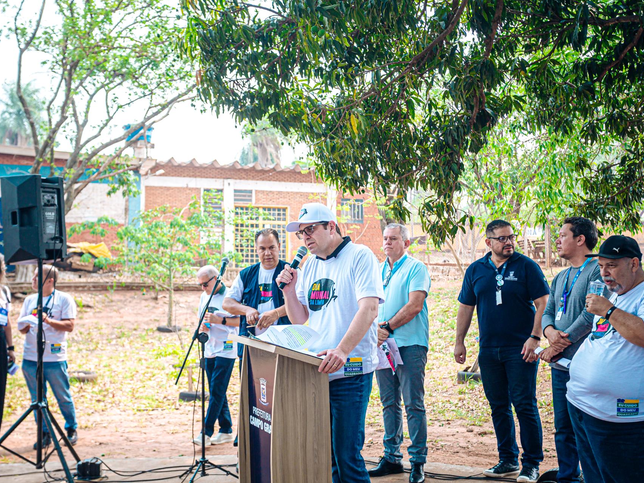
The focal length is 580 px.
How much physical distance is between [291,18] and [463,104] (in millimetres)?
1727

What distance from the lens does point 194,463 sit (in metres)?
5.46

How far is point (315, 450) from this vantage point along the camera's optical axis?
3.47 metres

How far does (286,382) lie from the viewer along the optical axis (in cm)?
344

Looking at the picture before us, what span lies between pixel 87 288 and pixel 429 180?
14417 millimetres

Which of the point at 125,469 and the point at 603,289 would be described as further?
the point at 125,469

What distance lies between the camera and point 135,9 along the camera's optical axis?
13512 mm

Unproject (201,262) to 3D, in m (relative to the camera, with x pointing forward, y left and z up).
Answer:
(18.67, 3.89, -0.68)

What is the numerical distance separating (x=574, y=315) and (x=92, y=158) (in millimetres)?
14178

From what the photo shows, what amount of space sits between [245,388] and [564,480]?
250 centimetres

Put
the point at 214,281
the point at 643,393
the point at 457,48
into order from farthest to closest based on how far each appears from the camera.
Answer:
1. the point at 214,281
2. the point at 457,48
3. the point at 643,393

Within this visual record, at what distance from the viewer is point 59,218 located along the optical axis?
566cm

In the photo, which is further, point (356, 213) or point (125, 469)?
point (356, 213)

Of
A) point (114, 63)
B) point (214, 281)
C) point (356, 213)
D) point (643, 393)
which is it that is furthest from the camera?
point (356, 213)

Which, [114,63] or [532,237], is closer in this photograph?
[114,63]

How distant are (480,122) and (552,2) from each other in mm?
1212

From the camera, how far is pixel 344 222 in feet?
51.5

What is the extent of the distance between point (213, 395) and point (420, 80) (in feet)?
13.4

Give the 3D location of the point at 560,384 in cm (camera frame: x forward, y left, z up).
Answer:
(446, -183, -110)

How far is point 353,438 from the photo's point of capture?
3566 mm

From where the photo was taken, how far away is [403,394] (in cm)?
504

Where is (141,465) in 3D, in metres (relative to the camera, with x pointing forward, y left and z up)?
(5.81, 1.81, -2.26)

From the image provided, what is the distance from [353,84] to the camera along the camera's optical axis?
18.6 ft
